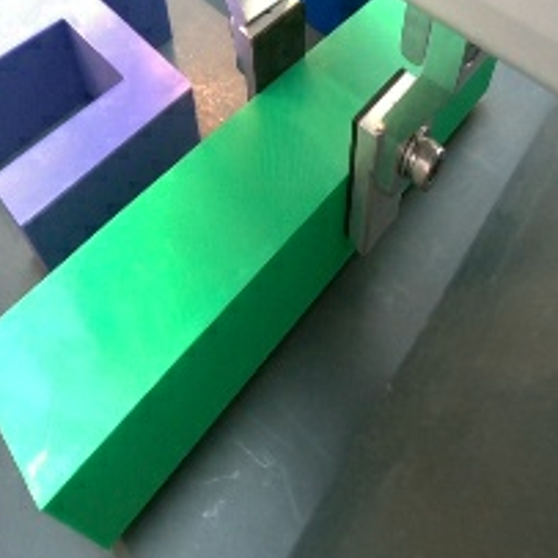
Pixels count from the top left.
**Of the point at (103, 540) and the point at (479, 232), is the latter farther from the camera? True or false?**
True

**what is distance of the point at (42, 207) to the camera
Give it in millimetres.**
133

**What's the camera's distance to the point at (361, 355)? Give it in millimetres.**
142

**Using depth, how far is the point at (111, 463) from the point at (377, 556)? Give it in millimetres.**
65

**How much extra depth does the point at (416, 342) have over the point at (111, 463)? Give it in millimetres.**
26

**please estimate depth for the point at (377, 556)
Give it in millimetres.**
92

